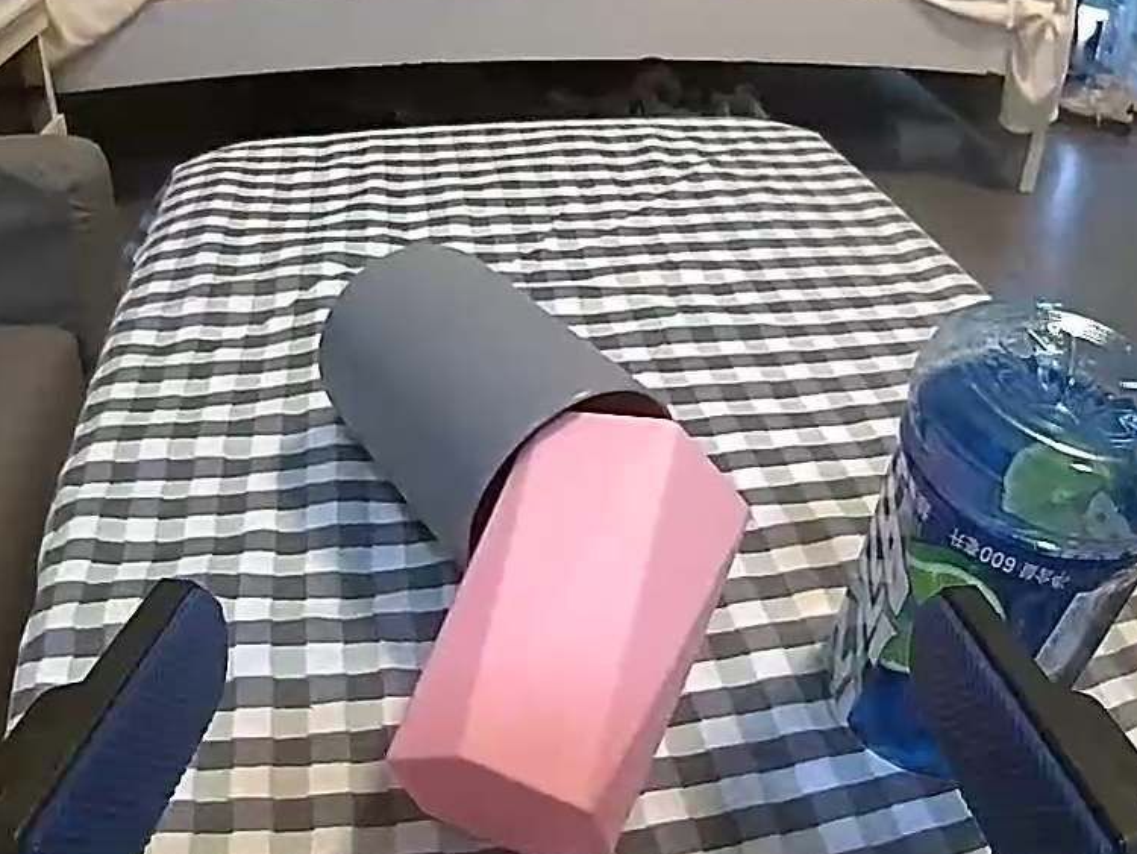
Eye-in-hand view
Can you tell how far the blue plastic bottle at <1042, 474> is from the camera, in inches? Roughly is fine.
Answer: 7 in
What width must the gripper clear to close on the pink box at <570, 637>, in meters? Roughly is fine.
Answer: 0.05 m
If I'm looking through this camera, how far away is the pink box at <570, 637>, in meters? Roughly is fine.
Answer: 0.19 m
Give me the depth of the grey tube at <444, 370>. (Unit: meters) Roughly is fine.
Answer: 0.25 m
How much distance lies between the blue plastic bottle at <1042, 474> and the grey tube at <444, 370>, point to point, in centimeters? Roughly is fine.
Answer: 15 cm
